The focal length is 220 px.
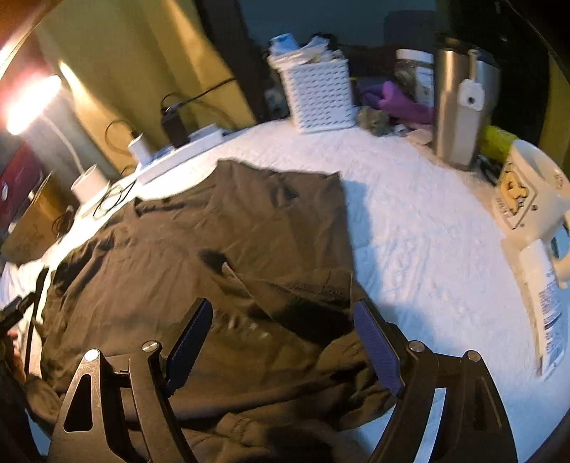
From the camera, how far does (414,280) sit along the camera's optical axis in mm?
146

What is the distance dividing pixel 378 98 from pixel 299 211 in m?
0.255

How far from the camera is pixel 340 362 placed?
0.382ft

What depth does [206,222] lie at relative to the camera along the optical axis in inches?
9.12

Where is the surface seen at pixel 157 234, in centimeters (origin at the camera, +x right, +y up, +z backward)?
(-15.5, 1.2, -24.0)

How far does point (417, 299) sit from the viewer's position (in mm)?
137

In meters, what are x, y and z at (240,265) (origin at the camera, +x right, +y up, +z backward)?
(-0.036, -0.019, -0.185)

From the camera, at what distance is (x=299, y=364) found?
0.129 metres

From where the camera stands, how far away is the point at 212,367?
0.138 meters

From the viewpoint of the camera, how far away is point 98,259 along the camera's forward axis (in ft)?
0.788

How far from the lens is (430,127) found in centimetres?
24.8

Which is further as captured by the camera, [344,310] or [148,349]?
[344,310]

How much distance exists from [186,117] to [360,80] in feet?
1.189

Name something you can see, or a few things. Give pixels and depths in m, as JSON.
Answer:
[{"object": "white basket", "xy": [317, 96], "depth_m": 0.268}]

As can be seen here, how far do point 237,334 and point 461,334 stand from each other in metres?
0.169

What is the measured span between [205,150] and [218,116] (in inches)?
2.98

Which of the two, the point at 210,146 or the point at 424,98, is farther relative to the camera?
the point at 210,146

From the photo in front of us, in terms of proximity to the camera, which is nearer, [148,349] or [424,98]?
[148,349]
